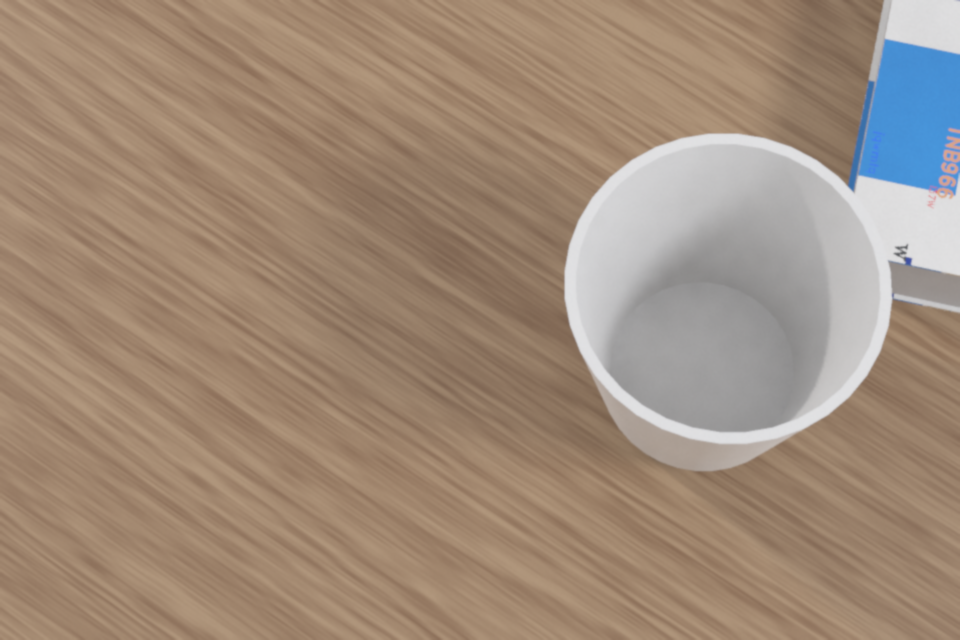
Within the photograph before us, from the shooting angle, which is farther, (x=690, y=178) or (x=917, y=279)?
(x=917, y=279)

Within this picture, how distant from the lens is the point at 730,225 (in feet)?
2.158

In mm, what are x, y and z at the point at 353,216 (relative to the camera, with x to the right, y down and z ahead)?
(-39, -32, 703)

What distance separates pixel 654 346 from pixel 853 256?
8.4 cm

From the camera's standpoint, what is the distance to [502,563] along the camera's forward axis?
66.9cm

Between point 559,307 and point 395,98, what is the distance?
8.6 centimetres

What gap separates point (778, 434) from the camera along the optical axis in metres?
0.593

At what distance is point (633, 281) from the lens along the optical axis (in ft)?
2.205

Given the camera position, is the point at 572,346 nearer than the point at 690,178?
No

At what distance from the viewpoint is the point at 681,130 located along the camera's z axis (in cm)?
71.0

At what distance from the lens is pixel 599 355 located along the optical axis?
0.649 m

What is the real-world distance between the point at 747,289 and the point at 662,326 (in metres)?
0.028

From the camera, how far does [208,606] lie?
2.185ft

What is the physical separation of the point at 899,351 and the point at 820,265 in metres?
0.059

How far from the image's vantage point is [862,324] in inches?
24.28

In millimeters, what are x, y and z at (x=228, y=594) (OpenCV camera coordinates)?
(-74, 81, 667)

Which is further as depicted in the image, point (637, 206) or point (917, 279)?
point (917, 279)

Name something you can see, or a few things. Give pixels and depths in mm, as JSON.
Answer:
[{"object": "cup", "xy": [725, 297], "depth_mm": 689}]
